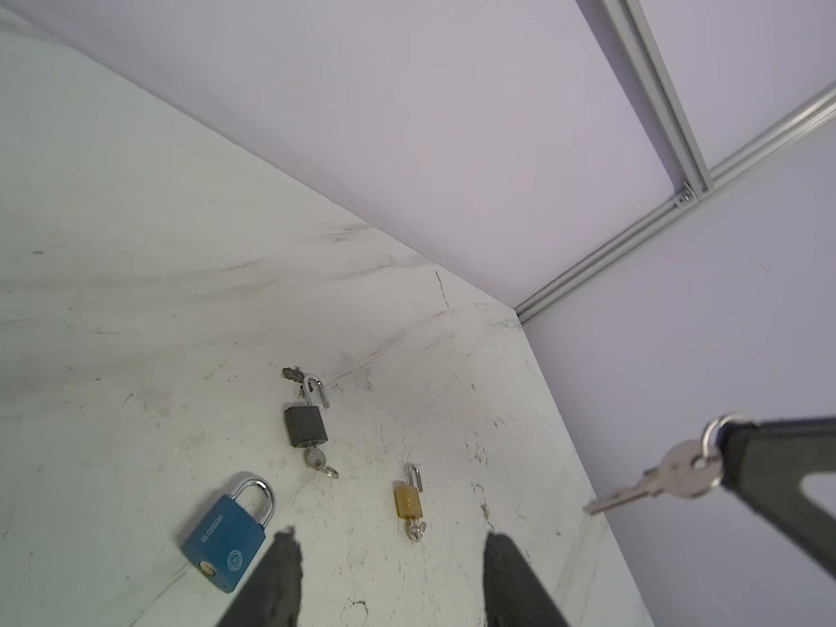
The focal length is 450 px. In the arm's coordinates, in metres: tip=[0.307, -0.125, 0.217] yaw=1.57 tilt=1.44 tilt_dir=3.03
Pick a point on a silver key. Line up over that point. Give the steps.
Silver key: at (663, 475)
Spot straight below the gripper: below the image
Offset right in the image ≈ 0.073 m
Offset up in the image ≈ 0.032 m
Image right, in the arm's axes = (cos(yaw), sin(yaw)) = (cos(1.57), sin(1.57)) = (0.001, 1.000)
Image up, in the arm's axes = (-sin(yaw), cos(yaw)) = (-1.000, 0.001)
Move = offset right * image right + offset up * image up = 0.073 * (0.001, 1.000) + 0.032 * (-1.000, 0.001) = (-0.032, 0.073) m
New position = tip + move = (0.307, -0.125) + (-0.032, 0.073) = (0.275, -0.052) m
Length of the move = sqrt((-0.032)^2 + 0.073^2) = 0.080 m
Lined up before the move (within 0.02 m)? 0.080 >= 0.02, so no
